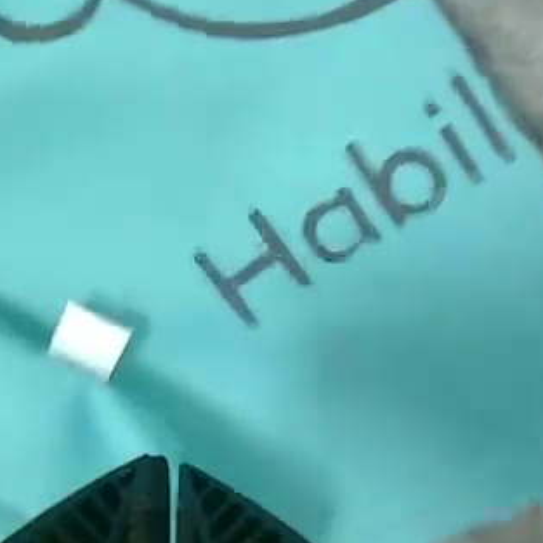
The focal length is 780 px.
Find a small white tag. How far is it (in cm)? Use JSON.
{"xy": [89, 337], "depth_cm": 16.7}
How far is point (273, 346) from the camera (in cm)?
16.9
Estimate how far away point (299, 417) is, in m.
0.175
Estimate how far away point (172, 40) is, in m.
0.147
